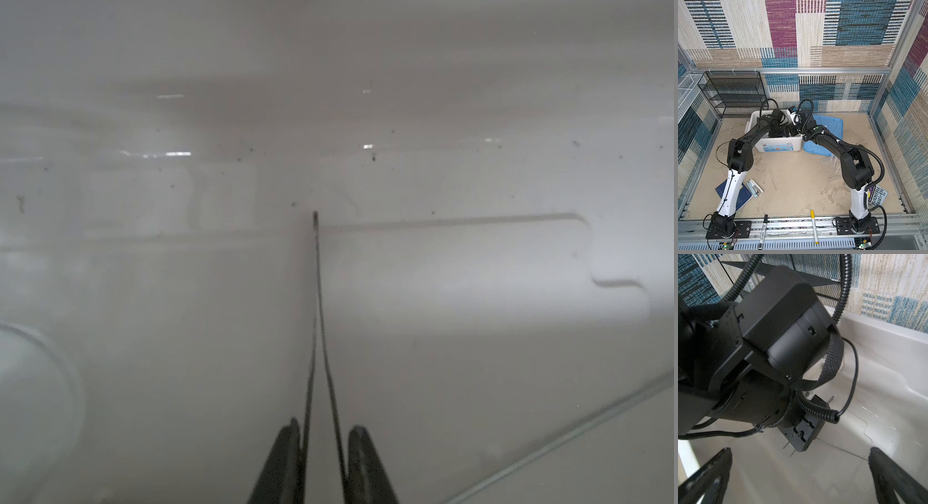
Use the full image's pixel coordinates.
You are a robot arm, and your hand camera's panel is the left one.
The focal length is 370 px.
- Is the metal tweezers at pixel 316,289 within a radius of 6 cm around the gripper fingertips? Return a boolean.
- true
